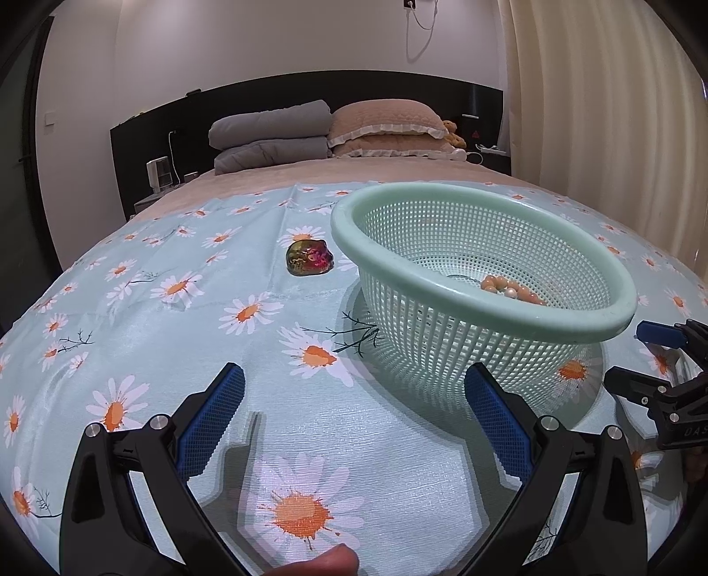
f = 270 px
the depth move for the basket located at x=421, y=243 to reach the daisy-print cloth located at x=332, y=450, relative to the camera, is closer
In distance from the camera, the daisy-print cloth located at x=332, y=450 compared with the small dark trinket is closer.
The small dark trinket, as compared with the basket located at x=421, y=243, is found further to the left in the image.
